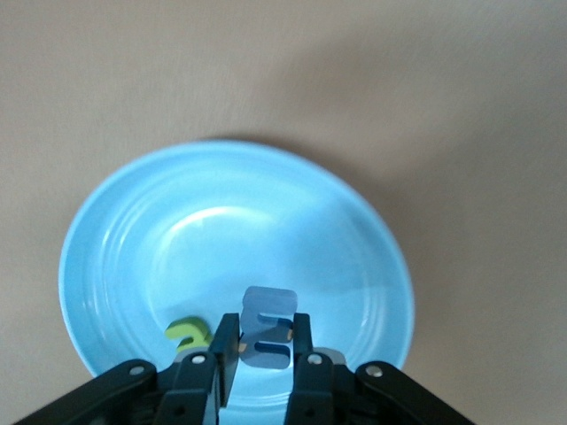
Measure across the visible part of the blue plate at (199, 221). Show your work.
Actual size ~ 18.3 cm
Edge pixels: (61, 259), (400, 252)
Size in pixels = sqrt((400 - 61)**2 + (259 - 252)**2) = 339 px
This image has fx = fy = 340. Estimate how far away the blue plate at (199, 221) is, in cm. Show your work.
Distance from the camera = focal length * actual size / size in pixels = 340 * 18.3 / 339 = 18.4 cm
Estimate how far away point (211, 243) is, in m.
0.204
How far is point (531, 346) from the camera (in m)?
0.211
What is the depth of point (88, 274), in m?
0.205
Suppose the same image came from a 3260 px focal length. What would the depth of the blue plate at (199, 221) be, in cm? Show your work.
Distance from the camera = focal length * actual size / size in pixels = 3260 * 18.3 / 339 = 176.0 cm
